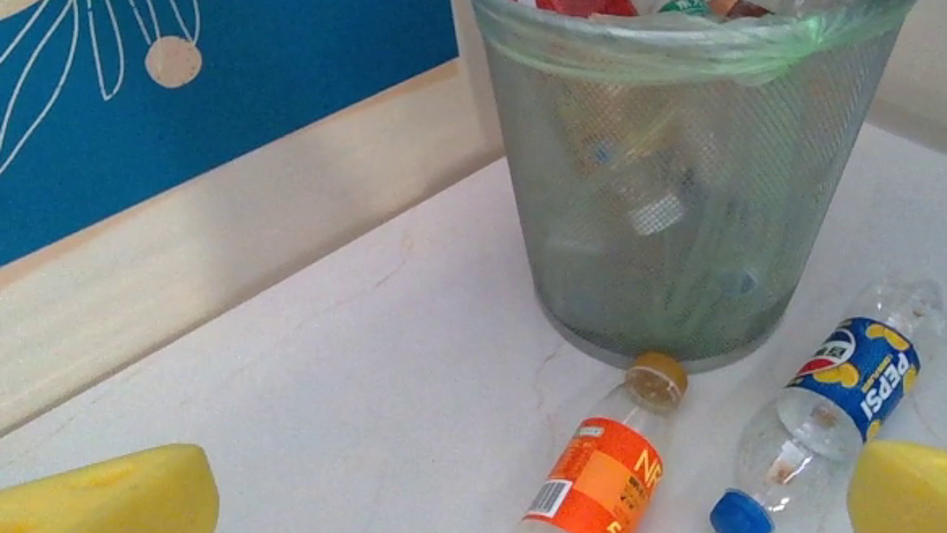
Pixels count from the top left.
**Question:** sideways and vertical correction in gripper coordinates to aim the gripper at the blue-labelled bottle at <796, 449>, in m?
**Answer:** 0.159m right / 0.202m down

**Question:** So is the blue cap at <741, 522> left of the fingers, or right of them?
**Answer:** Right

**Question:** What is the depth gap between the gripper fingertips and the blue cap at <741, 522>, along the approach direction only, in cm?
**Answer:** ~17.8cm

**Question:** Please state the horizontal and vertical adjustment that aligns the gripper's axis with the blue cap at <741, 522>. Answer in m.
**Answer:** 0.118m right / 0.219m down

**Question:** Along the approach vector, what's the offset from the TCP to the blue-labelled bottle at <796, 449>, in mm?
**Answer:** ~215mm

